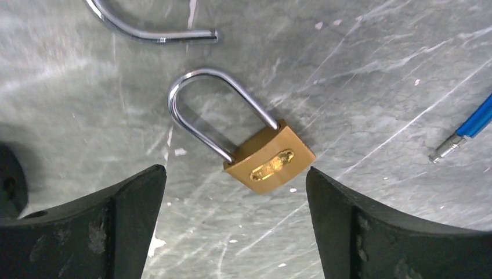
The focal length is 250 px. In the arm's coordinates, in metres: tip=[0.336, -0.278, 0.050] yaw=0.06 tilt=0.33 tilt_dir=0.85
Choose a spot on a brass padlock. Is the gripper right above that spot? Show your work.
Brass padlock: pixel (274, 155)
Where the gripper would land: (225, 134)
Gap right in the picture ≈ 0.032 m
Gap up in the picture ≈ -0.013 m
Picture right, in the arm's axes = (cos(yaw), sin(yaw)) = (cos(0.06), sin(0.06)) = (0.998, 0.060)
Picture up, in the arm's axes = (-sin(yaw), cos(yaw)) = (-0.060, 0.998)
Move = gap right × picture right + gap up × picture up = 0.032 × (0.998, 0.060) + (-0.013) × (-0.060, 0.998) = (0.033, -0.011) m
Target = tip + move = (0.336, -0.278) + (0.033, -0.011) = (0.369, -0.289) m
Distance to move = √(0.033² + (-0.011)²) = 0.035 m
Lined up (within 0.02 m)? 0.035 ≥ 0.02, so no
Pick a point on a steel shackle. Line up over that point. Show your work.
Steel shackle: pixel (205, 72)
Where the gripper would land: (225, 134)
Gap right in the picture ≈ -0.009 m
Gap up in the picture ≈ 0.047 m
Picture right, in the arm's axes = (cos(yaw), sin(yaw)) = (cos(0.06), sin(0.06)) = (0.998, 0.060)
Picture up, in the arm's axes = (-sin(yaw), cos(yaw)) = (-0.060, 0.998)
Move = gap right × picture right + gap up × picture up = -0.009 × (0.998, 0.060) + 0.047 × (-0.060, 0.998) = (-0.012, 0.046) m
Target = tip + move = (0.336, -0.278) + (-0.012, 0.046) = (0.324, -0.232) m
Distance to move = √((-0.012)² + 0.046²) = 0.048 m
Lined up before the move (within 0.02 m)? 0.048 ≥ 0.02, so no
